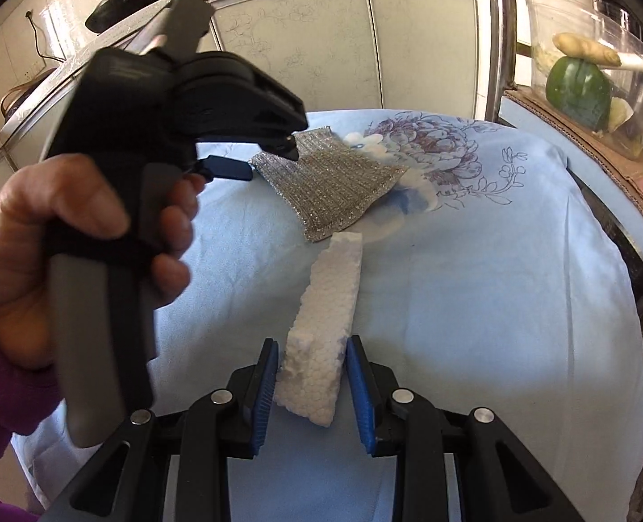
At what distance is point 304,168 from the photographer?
0.218 meters

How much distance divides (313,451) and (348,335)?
0.185 ft

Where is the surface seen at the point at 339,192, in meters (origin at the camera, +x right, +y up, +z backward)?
(0.013, 0.049, -0.193)

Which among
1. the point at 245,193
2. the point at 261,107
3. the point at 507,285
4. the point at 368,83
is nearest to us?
the point at 261,107

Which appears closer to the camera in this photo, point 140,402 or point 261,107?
point 140,402

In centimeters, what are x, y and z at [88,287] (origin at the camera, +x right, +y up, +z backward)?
(-7.3, -0.7, -6.3)

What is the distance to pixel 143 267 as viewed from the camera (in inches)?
3.41

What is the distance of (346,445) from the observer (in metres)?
0.100

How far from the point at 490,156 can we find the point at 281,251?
20.1cm

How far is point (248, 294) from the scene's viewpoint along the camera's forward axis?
0.159 meters

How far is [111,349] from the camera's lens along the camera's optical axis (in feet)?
0.220

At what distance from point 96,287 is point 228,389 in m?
0.056

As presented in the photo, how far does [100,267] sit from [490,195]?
0.780ft

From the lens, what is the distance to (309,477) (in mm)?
92

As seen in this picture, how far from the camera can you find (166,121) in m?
0.083

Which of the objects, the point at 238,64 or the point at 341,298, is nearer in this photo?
the point at 238,64

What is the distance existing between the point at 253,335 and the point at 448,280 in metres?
0.113

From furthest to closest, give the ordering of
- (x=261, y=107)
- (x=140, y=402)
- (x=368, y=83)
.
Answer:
1. (x=368, y=83)
2. (x=261, y=107)
3. (x=140, y=402)

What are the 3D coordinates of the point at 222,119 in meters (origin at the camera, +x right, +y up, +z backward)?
(-0.044, 0.064, -0.106)

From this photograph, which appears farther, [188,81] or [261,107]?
[261,107]

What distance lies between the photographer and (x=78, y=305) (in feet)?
0.192

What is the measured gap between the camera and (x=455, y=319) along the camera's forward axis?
129mm

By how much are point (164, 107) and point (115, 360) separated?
0.089 metres
